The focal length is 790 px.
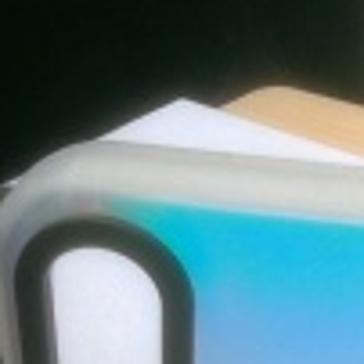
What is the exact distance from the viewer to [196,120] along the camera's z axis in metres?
0.58

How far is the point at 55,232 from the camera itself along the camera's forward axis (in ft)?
0.26

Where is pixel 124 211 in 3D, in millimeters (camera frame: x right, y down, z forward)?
(-5, 3, 76)

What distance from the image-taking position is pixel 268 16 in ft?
5.29

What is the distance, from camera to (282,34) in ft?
5.28

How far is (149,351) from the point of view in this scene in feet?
0.27

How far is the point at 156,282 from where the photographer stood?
0.08 meters

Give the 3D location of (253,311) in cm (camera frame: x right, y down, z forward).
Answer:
(0.7, 1.3, 7.8)

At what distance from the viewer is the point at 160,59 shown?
4.917 ft

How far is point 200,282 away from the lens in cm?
7.7

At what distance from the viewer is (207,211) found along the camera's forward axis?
75 millimetres

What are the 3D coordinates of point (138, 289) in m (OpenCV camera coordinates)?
(-0.004, 0.011, 0.079)
